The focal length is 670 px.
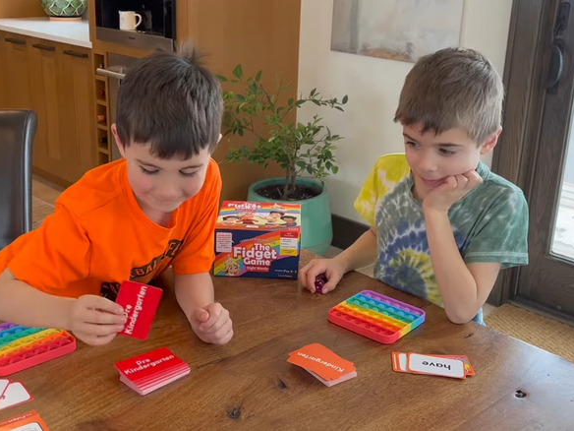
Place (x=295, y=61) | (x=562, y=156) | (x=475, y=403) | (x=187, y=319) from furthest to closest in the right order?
(x=295, y=61) > (x=562, y=156) > (x=187, y=319) > (x=475, y=403)

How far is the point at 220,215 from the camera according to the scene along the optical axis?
52.5 inches

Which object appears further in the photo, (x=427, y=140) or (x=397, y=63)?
(x=397, y=63)

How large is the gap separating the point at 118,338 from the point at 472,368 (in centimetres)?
54

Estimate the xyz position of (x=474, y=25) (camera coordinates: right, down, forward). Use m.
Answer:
(0.73, -0.74, 2.62)

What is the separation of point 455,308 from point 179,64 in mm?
619

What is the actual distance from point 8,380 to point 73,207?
29 cm

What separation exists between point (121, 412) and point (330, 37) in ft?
8.47

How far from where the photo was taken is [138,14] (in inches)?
132

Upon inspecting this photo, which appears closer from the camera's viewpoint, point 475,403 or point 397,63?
point 475,403

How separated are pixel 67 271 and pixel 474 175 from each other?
0.72 meters

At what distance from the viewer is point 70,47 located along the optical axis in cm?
372

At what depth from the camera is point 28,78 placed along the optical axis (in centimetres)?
406

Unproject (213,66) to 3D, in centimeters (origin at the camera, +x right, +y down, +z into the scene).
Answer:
(-34, -69, 309)

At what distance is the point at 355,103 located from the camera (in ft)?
10.3

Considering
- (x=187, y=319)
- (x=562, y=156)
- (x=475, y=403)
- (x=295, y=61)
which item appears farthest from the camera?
(x=295, y=61)

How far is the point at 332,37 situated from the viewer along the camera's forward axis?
3144mm

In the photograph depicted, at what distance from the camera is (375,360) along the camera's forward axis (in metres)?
1.01

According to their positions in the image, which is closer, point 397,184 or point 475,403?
point 475,403

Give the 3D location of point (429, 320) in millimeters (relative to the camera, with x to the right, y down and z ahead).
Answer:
(242, 179, 1144)

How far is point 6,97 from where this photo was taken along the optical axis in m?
4.28

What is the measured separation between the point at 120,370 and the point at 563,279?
2.21 metres

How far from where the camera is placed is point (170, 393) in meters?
0.91
